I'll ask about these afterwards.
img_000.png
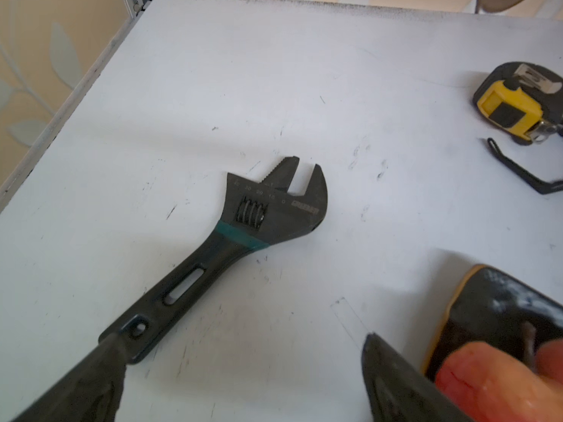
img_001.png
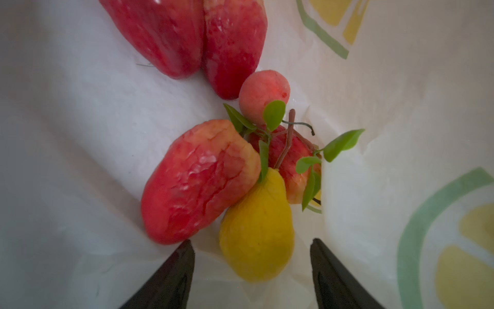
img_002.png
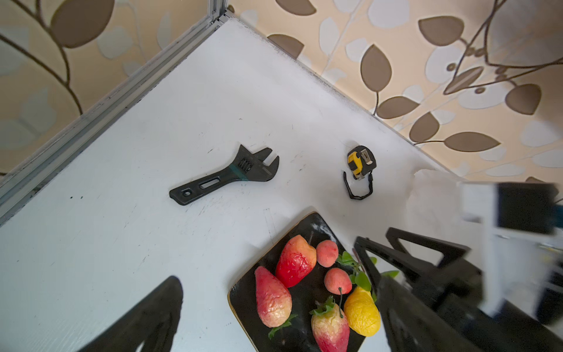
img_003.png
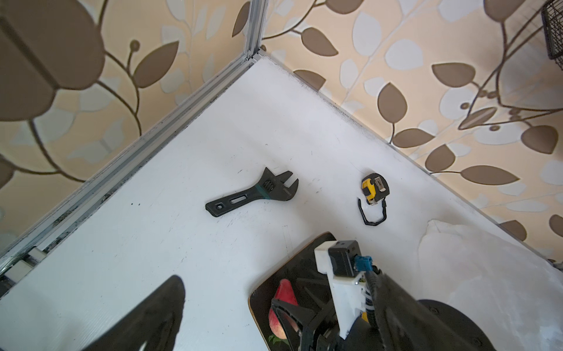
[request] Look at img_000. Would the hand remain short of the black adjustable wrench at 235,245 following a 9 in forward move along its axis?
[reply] No.
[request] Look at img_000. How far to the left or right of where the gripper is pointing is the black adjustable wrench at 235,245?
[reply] The arm's lateral step to align the jaws with the black adjustable wrench at 235,245 is 0.2 in to the left.
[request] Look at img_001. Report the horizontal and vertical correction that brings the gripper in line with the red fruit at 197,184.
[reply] Aligning the claw with the red fruit at 197,184 in the gripper's frame takes 1.1 in to the left and 1.3 in up.
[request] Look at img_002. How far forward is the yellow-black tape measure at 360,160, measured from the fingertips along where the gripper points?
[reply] Looking down the gripper's axis, the fingertips are behind the yellow-black tape measure at 360,160 by 13.7 in.
